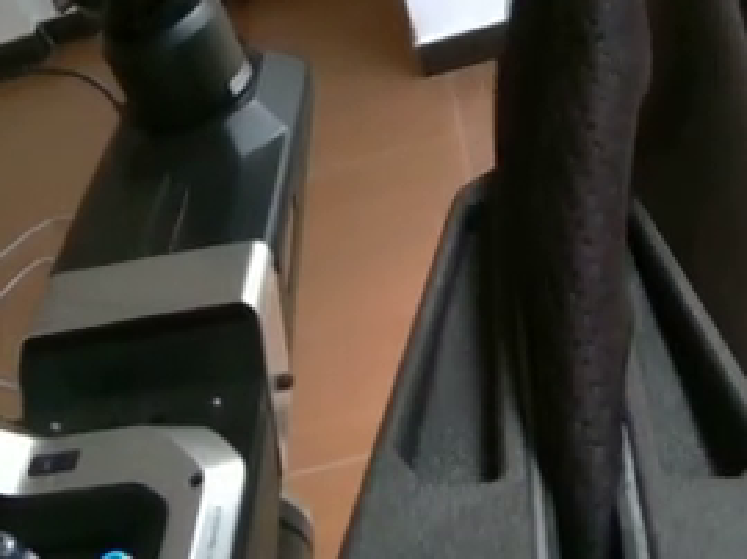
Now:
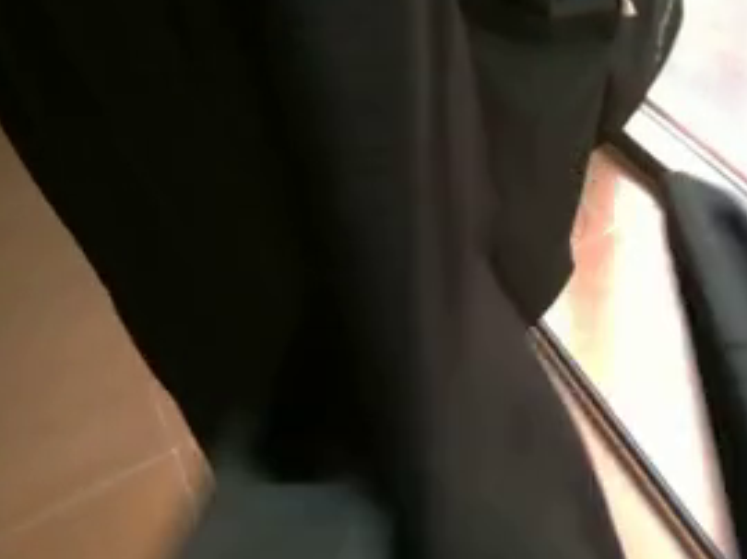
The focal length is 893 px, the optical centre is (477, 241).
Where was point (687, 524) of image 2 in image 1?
out of view
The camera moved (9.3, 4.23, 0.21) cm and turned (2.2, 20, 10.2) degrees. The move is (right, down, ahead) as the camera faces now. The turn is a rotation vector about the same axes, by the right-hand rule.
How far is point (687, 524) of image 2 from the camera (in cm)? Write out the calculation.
Match in image 1: out of view, so can't triangulate
Estimated depth ≈ 117.7 cm
